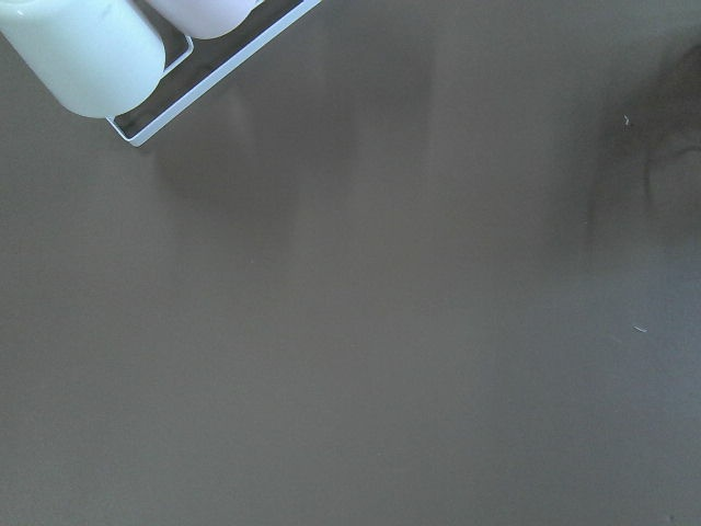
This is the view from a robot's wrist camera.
Query: Can you estimate how far the spot at pixel (559, 369) is from the spot at pixel (562, 109)?
(a) 203 millimeters
(b) 111 millimeters
Result: (a) 203 millimeters
Query: Estimate the distance from the camera to the spot at pixel (318, 445).
(a) 161 millimeters
(b) 378 millimeters
(c) 247 millimeters
Result: (b) 378 millimeters
Query: For this image, determine the depth of the spot at pixel (559, 369).
(a) 385 millimeters
(b) 1197 millimeters
(c) 679 millimeters
Result: (a) 385 millimeters
Query: What's the camera's distance to the spot at pixel (25, 298)?
(a) 113 millimeters
(b) 384 millimeters
(c) 208 millimeters
Result: (b) 384 millimeters
